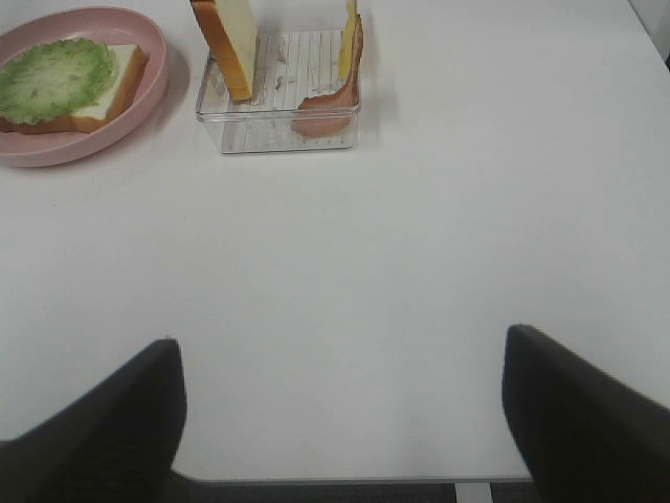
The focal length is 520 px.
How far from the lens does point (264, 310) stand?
365 mm

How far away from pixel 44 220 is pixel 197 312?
162 mm

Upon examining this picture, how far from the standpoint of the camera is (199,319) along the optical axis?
0.36 meters

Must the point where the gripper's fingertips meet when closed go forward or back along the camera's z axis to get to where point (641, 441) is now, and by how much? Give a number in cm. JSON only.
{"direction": "back", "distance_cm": 4.8}

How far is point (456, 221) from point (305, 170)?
0.13 meters

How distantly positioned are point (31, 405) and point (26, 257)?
0.12 m

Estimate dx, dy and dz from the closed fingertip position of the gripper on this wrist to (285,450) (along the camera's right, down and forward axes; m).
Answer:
(-0.029, 0.097, 0.192)

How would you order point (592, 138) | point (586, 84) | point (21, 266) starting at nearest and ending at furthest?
point (21, 266), point (592, 138), point (586, 84)

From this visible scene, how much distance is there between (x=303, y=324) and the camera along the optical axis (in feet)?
1.17

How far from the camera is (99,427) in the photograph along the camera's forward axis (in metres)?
0.08

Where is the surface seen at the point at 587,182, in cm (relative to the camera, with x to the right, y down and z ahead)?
(19.6, -3.9, 40.9)

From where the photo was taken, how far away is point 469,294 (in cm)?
36.0

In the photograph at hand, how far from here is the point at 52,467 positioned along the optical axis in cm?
7.1

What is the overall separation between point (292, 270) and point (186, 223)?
98mm

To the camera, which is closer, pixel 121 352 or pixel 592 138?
pixel 121 352

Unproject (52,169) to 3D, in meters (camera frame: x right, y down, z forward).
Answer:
(-0.243, -0.055, 0.456)

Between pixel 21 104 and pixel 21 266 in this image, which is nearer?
pixel 21 266

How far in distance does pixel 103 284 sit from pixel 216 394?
12.5cm

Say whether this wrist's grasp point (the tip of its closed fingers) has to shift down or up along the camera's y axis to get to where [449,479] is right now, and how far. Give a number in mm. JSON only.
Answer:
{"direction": "down", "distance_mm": 108}

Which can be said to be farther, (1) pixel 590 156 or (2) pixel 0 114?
(2) pixel 0 114

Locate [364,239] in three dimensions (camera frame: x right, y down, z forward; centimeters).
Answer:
(2.3, 0.5, 39.3)

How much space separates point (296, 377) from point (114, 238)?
0.611 ft

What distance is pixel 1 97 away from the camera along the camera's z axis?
0.47 metres

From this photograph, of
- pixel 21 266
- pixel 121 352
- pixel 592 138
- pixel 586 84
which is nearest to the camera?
pixel 121 352

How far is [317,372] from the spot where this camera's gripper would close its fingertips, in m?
0.23

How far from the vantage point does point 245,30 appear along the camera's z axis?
0.49m

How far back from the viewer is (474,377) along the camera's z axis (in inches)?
12.93
